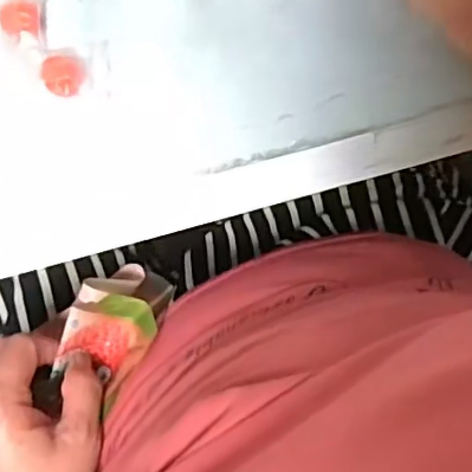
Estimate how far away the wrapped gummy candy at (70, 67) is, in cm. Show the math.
Edge pixels: (38, 71), (111, 71)
Physical span ≈ 3.9 cm
Span in the image = 111 - 38 = 73 px
Focal length ≈ 690 px
Depth = focal length * physical span / span in the image = 690 * 3.9 / 73 = 36.9 cm
